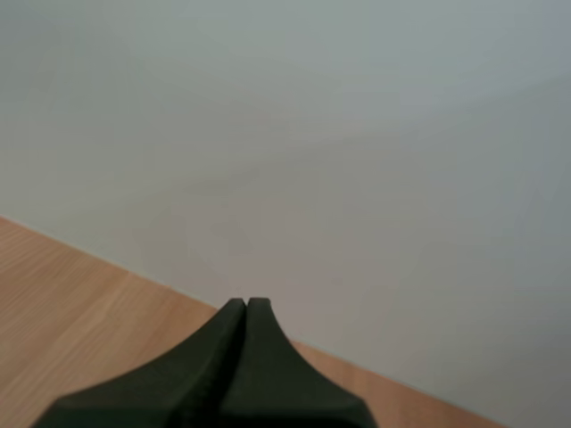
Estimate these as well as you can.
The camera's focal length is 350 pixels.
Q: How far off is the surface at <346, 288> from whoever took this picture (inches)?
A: Roughly 16.9 in.
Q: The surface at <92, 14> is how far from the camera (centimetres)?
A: Approximately 34.3 cm.
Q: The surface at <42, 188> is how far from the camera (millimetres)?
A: The surface at <42, 188> sits about 456 mm away.
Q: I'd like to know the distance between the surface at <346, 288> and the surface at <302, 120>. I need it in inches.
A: That's roughly 8.3 in.
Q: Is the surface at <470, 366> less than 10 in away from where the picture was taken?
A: No
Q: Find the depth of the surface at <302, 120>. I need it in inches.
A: Looks like 13.7 in.
